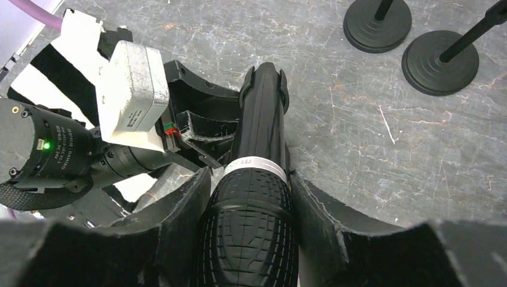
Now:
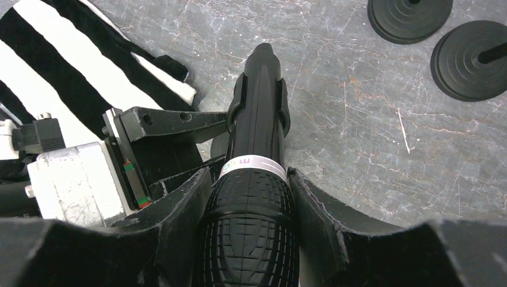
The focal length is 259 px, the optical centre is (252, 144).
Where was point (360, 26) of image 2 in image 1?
[339, 41]
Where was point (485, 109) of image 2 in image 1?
[455, 101]
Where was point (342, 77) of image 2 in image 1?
[327, 82]
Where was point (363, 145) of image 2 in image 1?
[352, 139]
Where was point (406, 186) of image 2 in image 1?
[396, 174]
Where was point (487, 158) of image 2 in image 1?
[465, 143]
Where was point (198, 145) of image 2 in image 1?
hidden
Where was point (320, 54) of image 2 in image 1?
[307, 65]
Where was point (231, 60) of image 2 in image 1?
[231, 75]
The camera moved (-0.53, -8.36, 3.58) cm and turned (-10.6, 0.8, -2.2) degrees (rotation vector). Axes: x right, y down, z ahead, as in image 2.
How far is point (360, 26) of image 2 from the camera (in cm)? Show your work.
Match in image 1: (339, 41)
Lens distortion: small
Corrected for the turn = (339, 41) rotated by (10.6, -0.8, 2.2) degrees = (348, -15)
Disparity in y = -15 - 26 = -41 px
Pixels from centre = -15 - 144 = -159 px
Depth = (focal length * move down - pixels from centre * move ahead) / disparity = (259 * (-8.36) - (-159) * 3.58) / (-41) = (-2165.24 - (-569.22)) / (-41) = -1596.02 / (-41) = 38.9 cm
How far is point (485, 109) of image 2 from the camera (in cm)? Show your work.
Match in image 1: (455, 101)
Lens distortion: small
Corrected for the turn = (455, 101) rotated by (10.6, -0.8, 2.2) degrees = (461, 59)
Disparity in y = 59 - 109 = -50 px
Pixels from centre = 59 - 144 = -85 px
Depth = (focal length * move down - pixels from centre * move ahead) / disparity = (259 * (-8.36) - (-85) * 3.58) / (-50) = (-2165.24 - (-304.3)) / (-50) = -1860.94 / (-50) = 37.2 cm
